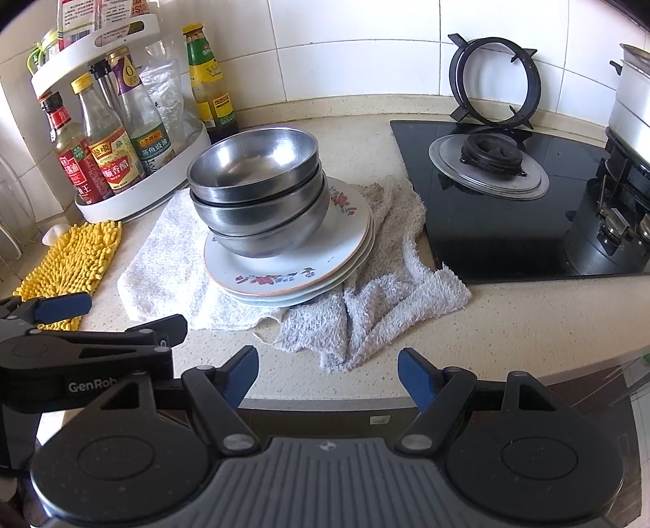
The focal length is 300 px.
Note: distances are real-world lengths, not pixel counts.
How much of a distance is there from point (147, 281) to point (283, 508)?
13.55 inches

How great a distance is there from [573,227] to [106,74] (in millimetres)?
749

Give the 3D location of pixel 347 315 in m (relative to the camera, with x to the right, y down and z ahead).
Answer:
(0.017, 0.030, 0.256)

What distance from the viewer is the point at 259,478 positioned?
45 millimetres

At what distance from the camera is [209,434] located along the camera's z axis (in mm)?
59

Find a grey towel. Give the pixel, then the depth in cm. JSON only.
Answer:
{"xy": [378, 301], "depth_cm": 25.7}

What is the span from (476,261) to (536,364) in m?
0.121

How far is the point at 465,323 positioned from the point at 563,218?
24.1 centimetres

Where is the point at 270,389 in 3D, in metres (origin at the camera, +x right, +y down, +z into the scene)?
(-0.045, 0.088, 0.230)

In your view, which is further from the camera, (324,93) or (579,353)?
(324,93)

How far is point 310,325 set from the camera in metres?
0.250

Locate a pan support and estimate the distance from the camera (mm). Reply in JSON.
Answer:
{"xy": [494, 81], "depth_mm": 473}

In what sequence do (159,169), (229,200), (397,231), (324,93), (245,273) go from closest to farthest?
(229,200)
(245,273)
(397,231)
(159,169)
(324,93)

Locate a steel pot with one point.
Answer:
(634,94)

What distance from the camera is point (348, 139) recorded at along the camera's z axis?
48.8cm

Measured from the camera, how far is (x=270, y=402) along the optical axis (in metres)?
0.225

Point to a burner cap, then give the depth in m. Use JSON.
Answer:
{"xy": [490, 156], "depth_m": 0.366}

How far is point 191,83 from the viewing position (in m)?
0.441

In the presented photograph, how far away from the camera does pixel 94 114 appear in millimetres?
284

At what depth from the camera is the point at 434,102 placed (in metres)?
0.528
